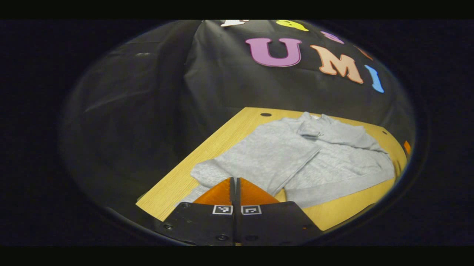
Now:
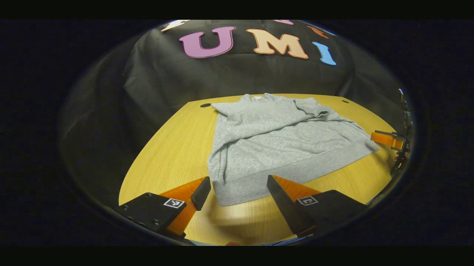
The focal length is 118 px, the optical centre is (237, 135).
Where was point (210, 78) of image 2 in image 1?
[273, 88]
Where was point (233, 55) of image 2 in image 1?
[298, 70]
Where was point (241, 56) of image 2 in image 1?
[305, 72]
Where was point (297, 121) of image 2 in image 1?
[351, 147]
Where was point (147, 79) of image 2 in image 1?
[208, 75]
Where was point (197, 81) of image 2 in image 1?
[260, 89]
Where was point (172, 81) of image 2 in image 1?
[235, 83]
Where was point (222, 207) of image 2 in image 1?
hidden
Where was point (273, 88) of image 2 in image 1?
[328, 109]
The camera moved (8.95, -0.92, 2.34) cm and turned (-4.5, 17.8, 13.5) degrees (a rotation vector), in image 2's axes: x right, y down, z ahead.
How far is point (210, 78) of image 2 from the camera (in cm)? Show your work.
In image 1: (273, 88)
Lens distortion: too large to triangulate
Estimated depth ≈ 59.0 cm
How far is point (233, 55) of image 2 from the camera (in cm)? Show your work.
In image 1: (298, 70)
Lens distortion: too large to triangulate
Estimated depth ≈ 51.2 cm
